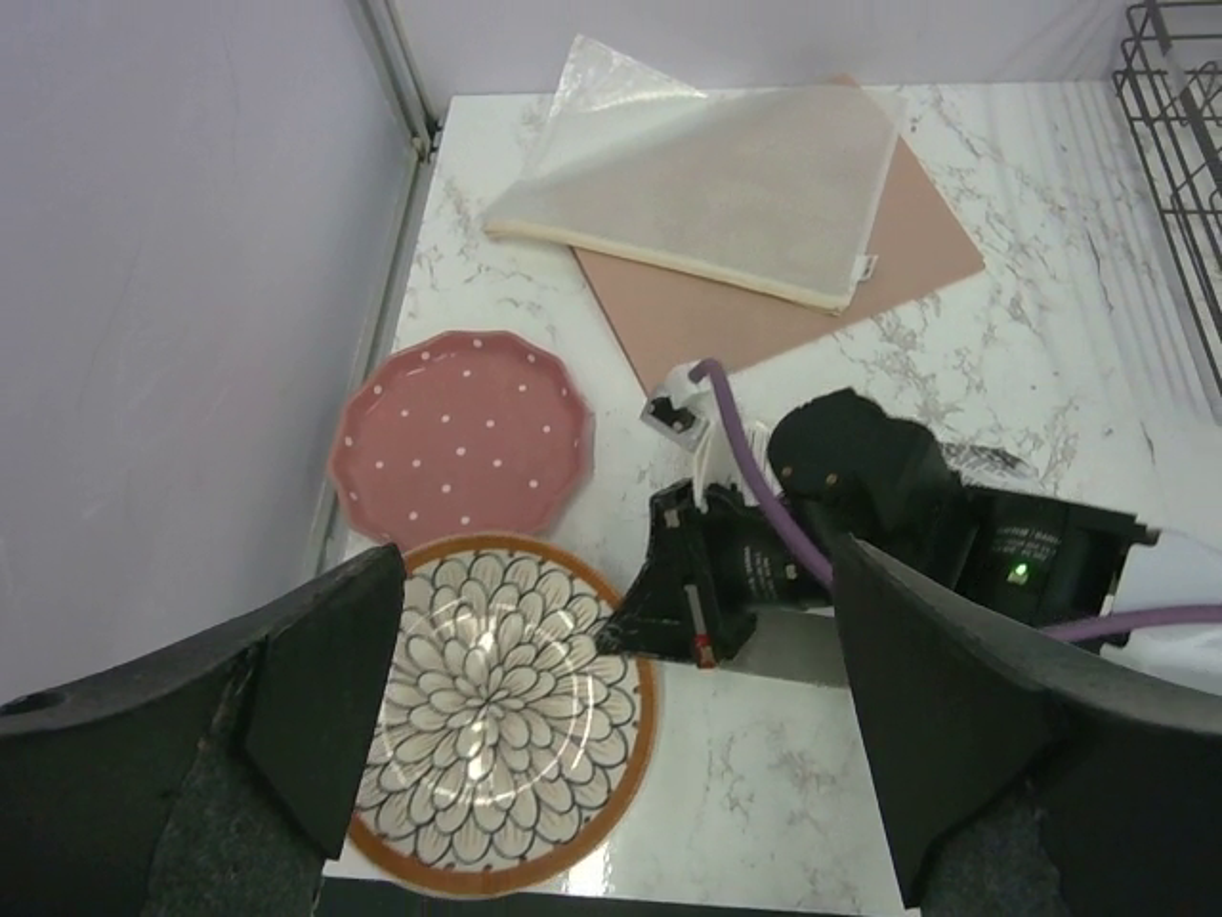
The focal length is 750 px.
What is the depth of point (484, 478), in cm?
55.8
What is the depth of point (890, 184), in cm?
65.1
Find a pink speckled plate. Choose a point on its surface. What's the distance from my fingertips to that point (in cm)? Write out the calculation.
Where the fingertips would meet: at (613, 554), depth ≈ 14.9 cm
Pink speckled plate: at (461, 436), depth ≈ 57.4 cm
Forward = object depth − fingertip depth = 57.4 − 14.9 = 42.5 cm
Right of the fingertips ≈ -12.2 cm
Down from the fingertips ≈ -3.8 cm
Distance = √(forward² + right² + down²) = √(42.5² + (-12.2)² + (-3.8)²) = 44.4 cm
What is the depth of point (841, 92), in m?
0.688
